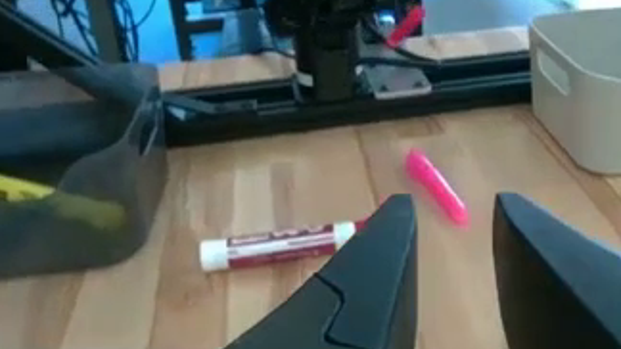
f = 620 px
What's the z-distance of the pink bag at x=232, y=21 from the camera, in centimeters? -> not visible
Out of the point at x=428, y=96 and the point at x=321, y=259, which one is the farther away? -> point at x=428, y=96
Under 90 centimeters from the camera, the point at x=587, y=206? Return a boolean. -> true
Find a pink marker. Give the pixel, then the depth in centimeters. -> x=436, y=186, 43.2 centimeters
